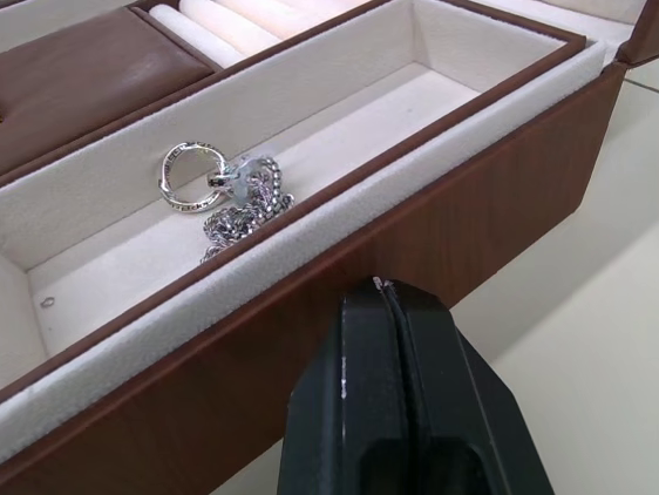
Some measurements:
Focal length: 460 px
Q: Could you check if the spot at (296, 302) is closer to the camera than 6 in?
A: Yes.
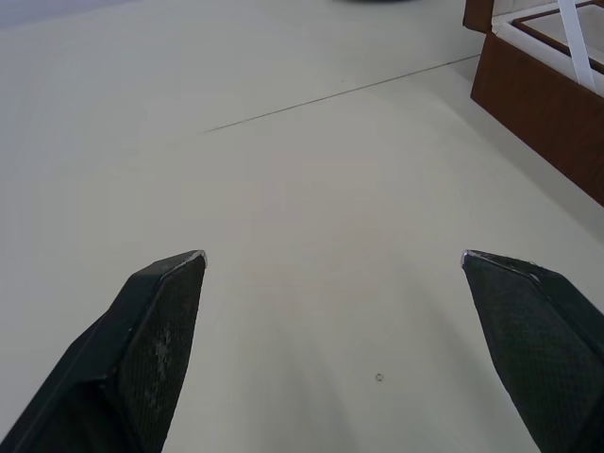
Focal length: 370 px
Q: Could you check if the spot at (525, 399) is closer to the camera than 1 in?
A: No.
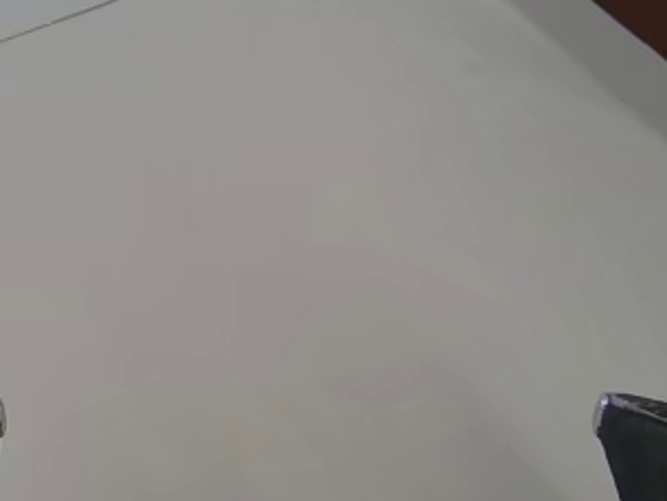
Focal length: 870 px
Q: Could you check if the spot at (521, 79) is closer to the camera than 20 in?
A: Yes.
